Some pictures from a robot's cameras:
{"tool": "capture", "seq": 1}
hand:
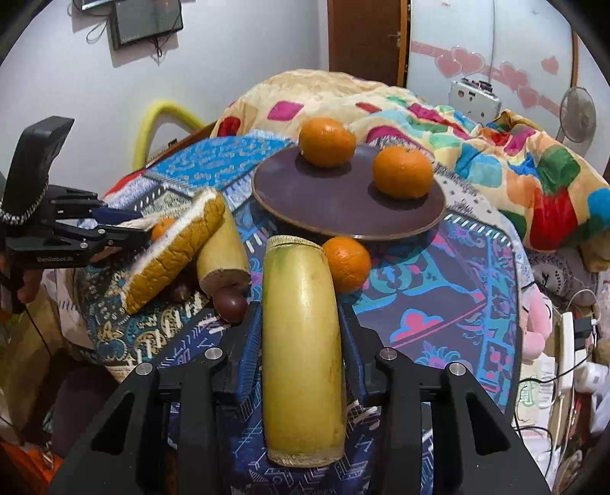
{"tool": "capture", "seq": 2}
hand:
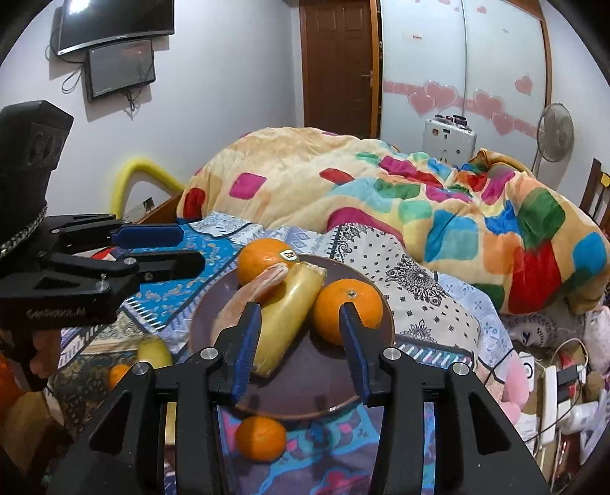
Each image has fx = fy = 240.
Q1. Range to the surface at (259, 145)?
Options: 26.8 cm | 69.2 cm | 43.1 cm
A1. 69.2 cm

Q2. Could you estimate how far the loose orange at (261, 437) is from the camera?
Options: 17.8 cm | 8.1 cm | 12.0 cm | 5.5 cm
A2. 12.0 cm

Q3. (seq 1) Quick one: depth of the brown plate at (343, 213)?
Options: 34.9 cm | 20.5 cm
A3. 20.5 cm

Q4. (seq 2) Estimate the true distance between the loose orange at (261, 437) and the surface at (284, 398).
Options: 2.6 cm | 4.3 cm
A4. 4.3 cm

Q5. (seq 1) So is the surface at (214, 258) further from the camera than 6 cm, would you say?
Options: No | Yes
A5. Yes

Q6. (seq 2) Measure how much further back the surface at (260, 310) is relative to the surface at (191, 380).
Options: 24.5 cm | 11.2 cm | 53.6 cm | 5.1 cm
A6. 5.1 cm

